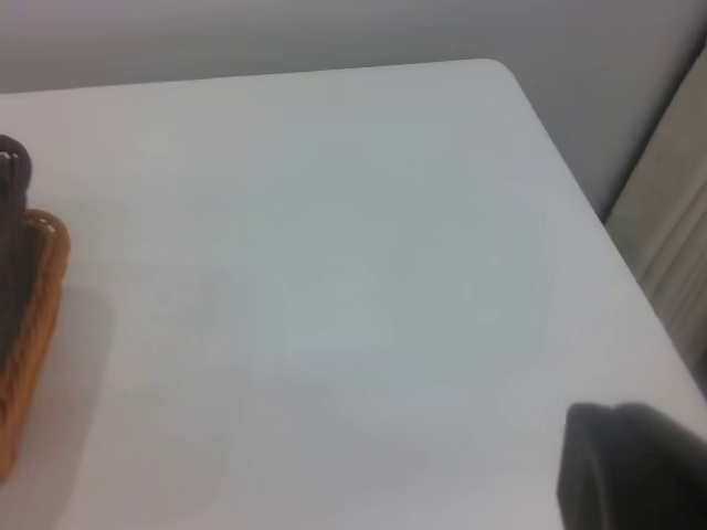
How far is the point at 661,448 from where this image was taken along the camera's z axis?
0.346 feet

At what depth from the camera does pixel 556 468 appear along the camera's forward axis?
1.174ft

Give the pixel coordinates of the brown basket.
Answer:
(29,331)

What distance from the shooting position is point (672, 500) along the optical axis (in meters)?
0.092

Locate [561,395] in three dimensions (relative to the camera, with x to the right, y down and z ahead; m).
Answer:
(0.122, 0.072, 0.386)

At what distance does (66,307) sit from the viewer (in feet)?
1.414

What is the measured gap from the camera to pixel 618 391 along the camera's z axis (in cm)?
38.8

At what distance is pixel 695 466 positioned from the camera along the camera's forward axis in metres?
0.100

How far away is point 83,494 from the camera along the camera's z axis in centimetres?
35.0

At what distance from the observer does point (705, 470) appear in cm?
9.9
